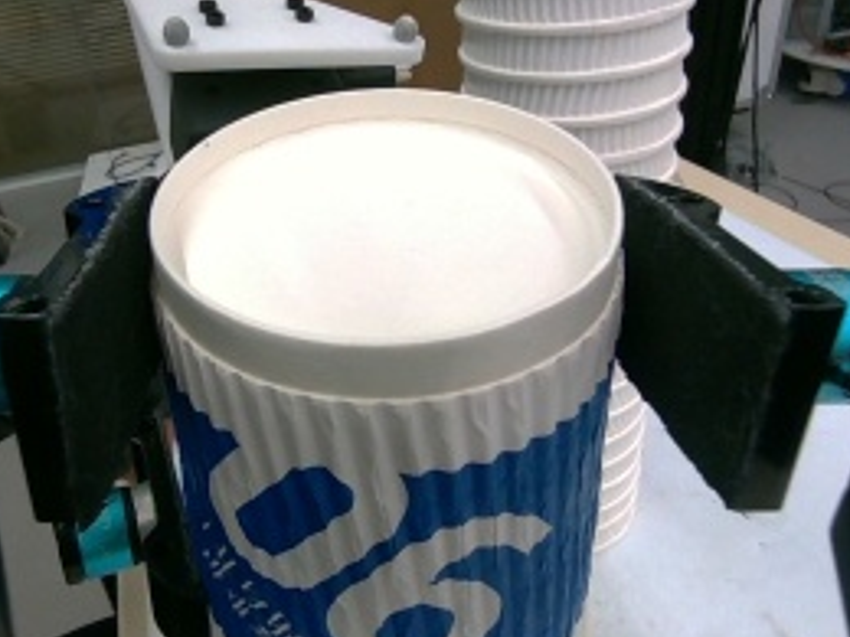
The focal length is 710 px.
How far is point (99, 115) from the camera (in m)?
2.540
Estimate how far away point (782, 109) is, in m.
2.478
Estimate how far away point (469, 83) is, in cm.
25.7
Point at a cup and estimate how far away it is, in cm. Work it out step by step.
Location: (387, 223)
Opposite edges: (171, 372), (609, 372)
Size in pixels = 609 - 171 = 438 px
Physical size ≈ 5.2 cm
Depth = focal length · physical size / size in pixels = 710 · 5.2 / 438 = 8.4 cm
